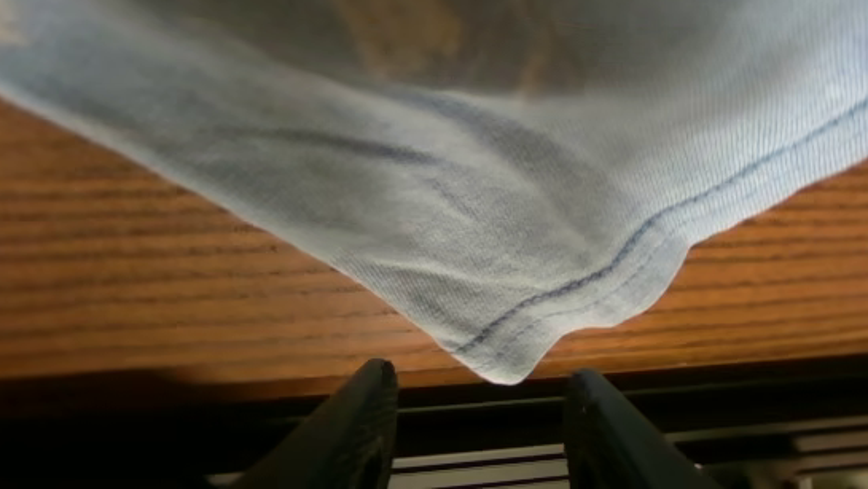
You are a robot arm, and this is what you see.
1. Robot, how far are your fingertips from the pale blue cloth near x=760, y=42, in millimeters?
74 mm
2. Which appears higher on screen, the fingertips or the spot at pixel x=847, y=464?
the fingertips
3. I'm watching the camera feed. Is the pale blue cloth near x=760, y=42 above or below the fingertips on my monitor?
above
